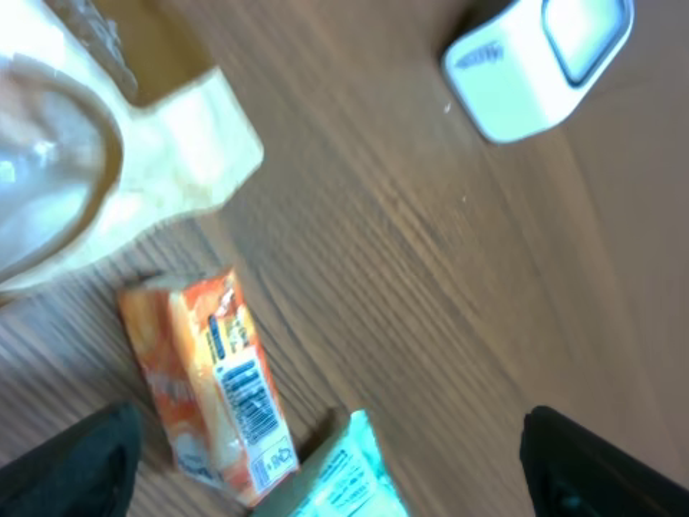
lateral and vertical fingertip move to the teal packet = 2 millimetres right, 107 millimetres down
